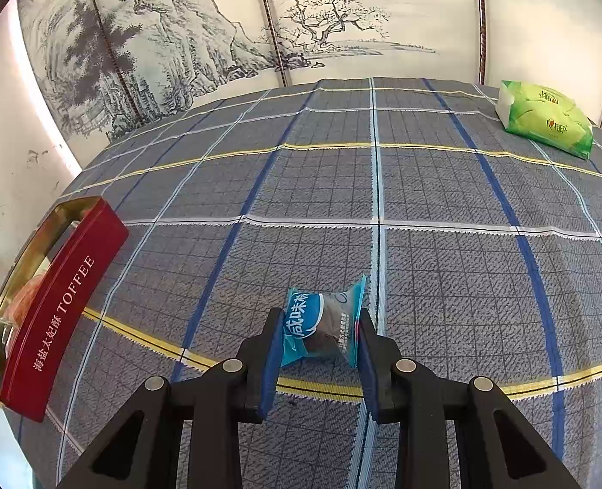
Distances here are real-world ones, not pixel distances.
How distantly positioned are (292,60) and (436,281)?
2.067 feet

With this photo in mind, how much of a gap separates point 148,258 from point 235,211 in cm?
8.7

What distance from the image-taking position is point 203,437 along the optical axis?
0.049m

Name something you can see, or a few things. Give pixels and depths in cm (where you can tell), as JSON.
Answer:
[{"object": "blue snack", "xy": [323, 325], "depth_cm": 10.2}, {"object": "green pack", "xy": [545, 118]}, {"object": "checked cloth", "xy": [445, 257], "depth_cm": 14.1}]

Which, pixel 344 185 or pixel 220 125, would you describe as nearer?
pixel 344 185

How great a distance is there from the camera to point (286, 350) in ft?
0.351

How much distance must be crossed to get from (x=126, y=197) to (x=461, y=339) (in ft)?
1.264

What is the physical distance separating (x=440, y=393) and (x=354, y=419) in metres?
0.052

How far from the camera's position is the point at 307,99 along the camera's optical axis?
0.378 metres

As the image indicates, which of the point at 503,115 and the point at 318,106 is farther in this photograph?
the point at 318,106

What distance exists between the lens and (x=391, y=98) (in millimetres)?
330

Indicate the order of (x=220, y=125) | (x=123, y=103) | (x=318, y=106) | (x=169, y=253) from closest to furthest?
(x=169, y=253), (x=318, y=106), (x=220, y=125), (x=123, y=103)

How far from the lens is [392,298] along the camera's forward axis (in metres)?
0.132

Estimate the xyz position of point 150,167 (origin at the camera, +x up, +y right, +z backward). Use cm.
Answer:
(11.8, -23.2, -34.3)

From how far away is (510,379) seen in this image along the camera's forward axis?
3.32 inches

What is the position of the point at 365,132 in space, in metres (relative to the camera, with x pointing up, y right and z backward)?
(0.122, 0.068, -0.262)

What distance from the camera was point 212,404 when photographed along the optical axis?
0.200 feet

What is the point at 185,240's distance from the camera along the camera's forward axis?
202mm
